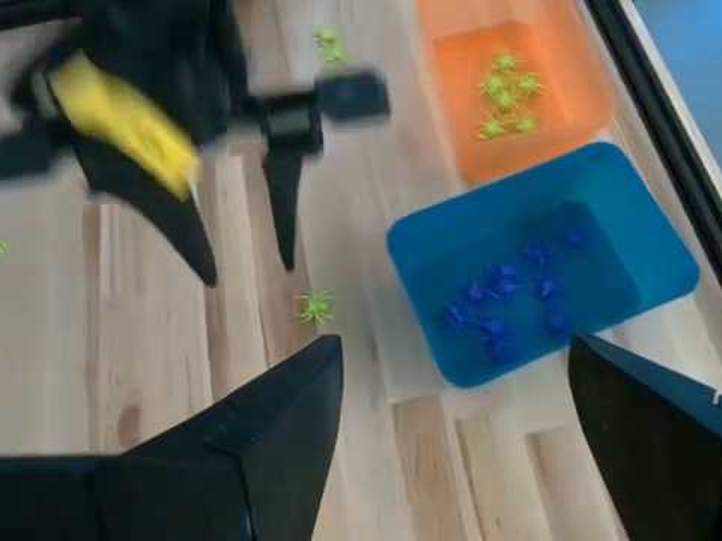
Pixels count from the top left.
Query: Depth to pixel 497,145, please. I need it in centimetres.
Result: Around 38.3 centimetres.
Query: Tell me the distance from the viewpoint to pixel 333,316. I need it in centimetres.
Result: Pixel 333,316 sits about 39.5 centimetres away.
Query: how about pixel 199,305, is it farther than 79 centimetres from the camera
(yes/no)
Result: no
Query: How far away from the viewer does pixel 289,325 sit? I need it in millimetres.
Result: Approximately 398 millimetres.
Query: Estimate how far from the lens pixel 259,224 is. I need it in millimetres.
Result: I'd estimate 435 millimetres.
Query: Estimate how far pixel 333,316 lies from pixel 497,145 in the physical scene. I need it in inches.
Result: Straight line: 7.5 inches.
